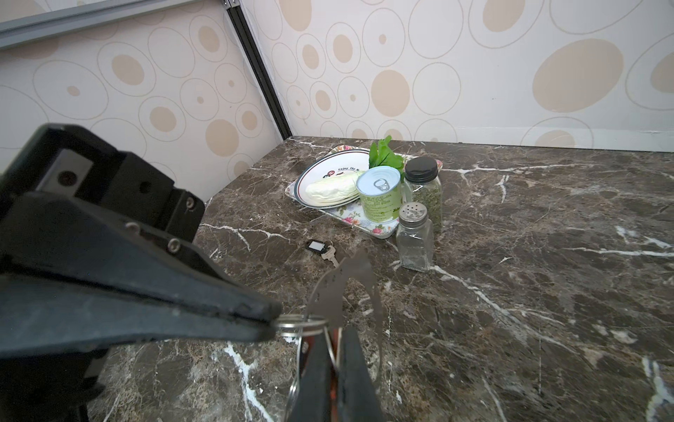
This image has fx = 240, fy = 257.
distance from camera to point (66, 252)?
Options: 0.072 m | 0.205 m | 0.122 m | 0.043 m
0.072 m
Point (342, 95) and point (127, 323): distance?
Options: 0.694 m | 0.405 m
0.694 m
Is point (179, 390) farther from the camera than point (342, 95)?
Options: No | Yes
No
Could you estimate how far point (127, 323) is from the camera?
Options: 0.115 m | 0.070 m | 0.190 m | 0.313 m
0.070 m
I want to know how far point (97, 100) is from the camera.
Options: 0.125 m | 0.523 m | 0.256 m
0.523 m
